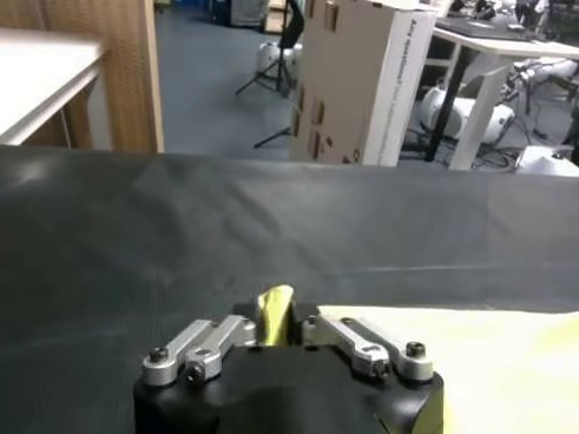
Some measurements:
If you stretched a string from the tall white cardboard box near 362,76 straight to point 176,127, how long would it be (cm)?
167.0cm.
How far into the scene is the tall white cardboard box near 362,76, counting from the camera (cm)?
104.5cm.
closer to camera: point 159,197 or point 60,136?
Point 159,197.
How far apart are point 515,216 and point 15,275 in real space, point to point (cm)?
38.5cm.
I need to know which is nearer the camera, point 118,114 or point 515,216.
Point 515,216.
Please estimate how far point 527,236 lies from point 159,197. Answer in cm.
29.9cm.
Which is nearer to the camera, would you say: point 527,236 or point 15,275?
Point 15,275.
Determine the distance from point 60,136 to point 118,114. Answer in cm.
16.9cm.
